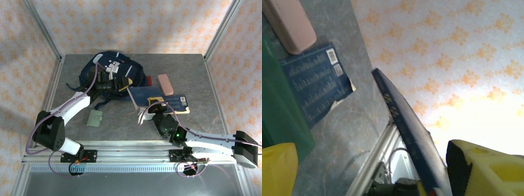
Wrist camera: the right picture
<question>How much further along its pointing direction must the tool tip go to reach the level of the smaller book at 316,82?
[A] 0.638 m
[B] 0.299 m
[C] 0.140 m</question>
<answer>B</answer>
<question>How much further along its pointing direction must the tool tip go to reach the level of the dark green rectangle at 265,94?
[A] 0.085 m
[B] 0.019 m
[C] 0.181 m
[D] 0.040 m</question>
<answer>C</answer>
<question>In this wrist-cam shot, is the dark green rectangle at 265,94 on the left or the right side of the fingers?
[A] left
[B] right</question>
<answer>A</answer>
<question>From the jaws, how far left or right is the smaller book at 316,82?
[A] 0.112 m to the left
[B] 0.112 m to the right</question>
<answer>A</answer>
